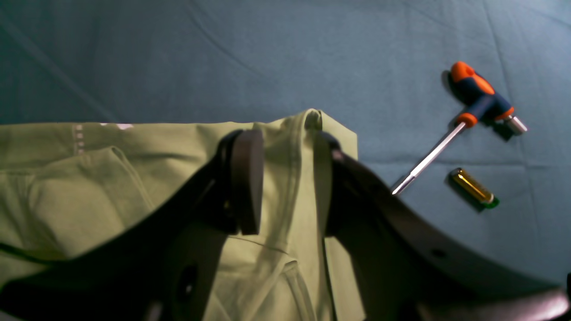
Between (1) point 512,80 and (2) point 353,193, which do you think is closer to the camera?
(2) point 353,193

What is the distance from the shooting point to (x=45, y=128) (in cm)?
20.5

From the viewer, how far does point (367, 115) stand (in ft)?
0.851

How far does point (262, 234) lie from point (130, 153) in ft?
0.437

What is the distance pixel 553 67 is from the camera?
310 mm

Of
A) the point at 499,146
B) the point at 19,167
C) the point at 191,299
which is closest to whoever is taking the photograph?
the point at 191,299

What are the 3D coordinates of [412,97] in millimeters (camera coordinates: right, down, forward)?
(142, -71, 273)

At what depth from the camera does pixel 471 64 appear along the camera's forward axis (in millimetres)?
295

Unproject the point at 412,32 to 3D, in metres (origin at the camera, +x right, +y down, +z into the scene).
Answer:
(0.155, -0.156, 0.296)

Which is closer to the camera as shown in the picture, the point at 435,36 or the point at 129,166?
the point at 129,166

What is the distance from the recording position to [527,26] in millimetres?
322

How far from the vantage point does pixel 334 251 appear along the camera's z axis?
21.1 cm

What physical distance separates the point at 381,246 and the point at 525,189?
30.4 cm

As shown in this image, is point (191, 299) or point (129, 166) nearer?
point (191, 299)

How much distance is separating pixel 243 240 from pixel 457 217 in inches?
8.35

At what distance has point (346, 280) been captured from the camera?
0.677 ft

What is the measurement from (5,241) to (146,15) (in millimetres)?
233

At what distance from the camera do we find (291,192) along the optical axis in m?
0.212

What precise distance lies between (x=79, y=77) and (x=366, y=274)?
0.287m

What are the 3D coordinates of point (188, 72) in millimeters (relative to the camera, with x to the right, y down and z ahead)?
(-97, -89, 243)

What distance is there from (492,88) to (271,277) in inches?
11.81

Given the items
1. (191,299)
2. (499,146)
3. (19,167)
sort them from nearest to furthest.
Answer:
(191,299), (19,167), (499,146)

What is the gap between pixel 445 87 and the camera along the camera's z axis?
11.08 inches
